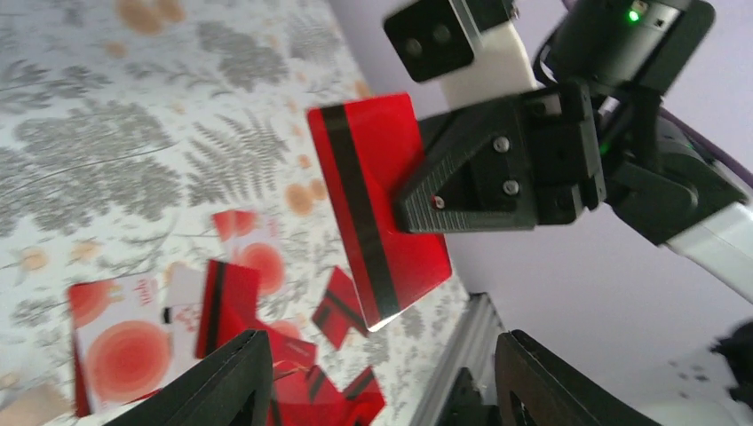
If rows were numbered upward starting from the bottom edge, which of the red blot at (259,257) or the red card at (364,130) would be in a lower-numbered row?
The red blot.
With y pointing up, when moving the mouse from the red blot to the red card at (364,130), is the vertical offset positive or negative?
Positive.
